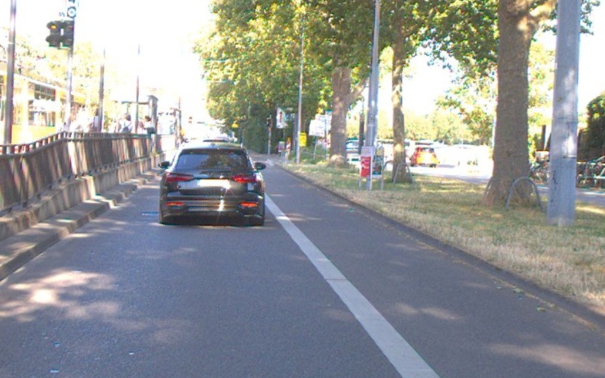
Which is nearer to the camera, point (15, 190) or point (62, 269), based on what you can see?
point (62, 269)

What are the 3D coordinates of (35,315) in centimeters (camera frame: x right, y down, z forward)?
(-224, 101, 1041)

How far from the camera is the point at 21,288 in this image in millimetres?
12129

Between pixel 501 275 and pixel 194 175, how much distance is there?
783 centimetres

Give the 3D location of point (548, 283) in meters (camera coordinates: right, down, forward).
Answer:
(2.43, 0.89, 12.55)

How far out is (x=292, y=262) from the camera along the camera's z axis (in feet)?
50.0

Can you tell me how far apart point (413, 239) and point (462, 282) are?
5767mm

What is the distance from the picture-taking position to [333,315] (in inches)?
421

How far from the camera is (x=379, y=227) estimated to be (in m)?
21.8

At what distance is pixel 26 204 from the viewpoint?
19.0m

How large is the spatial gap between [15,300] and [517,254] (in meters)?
6.80

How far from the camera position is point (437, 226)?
65.3ft

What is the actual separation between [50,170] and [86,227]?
1633mm

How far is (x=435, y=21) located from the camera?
3985 cm

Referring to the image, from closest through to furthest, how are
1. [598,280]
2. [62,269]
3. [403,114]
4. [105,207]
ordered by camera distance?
[598,280]
[62,269]
[105,207]
[403,114]

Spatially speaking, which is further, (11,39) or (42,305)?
(11,39)

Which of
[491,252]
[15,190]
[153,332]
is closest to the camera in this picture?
[153,332]

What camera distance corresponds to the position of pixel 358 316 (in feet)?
34.7

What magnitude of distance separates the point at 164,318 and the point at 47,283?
2588 mm

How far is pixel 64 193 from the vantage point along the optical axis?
22.6 meters

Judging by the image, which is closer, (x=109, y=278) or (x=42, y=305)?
(x=42, y=305)

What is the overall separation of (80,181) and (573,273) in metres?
13.8

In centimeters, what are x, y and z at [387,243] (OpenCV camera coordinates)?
(126, 76, 1864)
